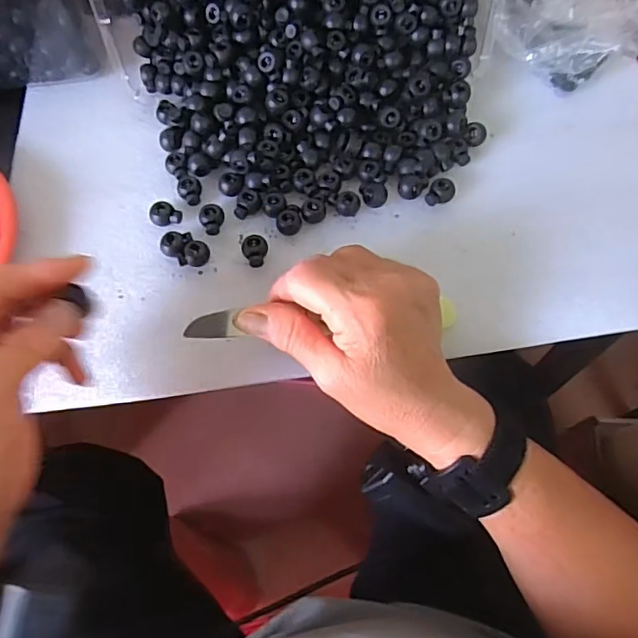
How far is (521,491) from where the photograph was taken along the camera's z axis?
0.299 m

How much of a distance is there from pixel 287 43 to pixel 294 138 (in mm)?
76

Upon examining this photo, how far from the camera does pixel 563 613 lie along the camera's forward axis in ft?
1.012

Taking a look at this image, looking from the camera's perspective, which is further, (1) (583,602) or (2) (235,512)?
(2) (235,512)

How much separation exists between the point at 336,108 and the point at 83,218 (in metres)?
0.203

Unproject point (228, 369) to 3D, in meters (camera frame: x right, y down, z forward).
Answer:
(-0.057, 0.032, 0.340)

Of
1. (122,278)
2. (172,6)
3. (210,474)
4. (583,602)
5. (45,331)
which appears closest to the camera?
(45,331)

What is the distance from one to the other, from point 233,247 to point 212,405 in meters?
0.655

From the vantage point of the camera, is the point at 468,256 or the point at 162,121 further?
the point at 162,121

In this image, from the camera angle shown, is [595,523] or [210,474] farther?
[210,474]

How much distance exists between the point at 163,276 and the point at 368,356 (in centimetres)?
16.5

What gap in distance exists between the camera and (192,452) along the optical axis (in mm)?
974

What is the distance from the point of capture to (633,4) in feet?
1.386

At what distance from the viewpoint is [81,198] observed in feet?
1.286

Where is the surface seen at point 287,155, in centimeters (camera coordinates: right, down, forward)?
(-2.4, -12.2, 39.3)

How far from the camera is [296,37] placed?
395 mm

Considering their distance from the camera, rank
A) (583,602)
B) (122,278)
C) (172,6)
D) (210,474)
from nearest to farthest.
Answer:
1. (583,602)
2. (122,278)
3. (172,6)
4. (210,474)

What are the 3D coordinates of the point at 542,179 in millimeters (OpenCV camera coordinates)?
(166, -104, 398)

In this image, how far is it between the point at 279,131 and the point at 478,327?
0.200 meters

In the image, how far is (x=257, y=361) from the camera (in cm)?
34.2

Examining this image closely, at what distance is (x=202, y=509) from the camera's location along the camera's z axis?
38.33 inches

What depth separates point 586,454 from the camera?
0.652 meters

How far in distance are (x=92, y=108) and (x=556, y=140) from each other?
37.4 centimetres
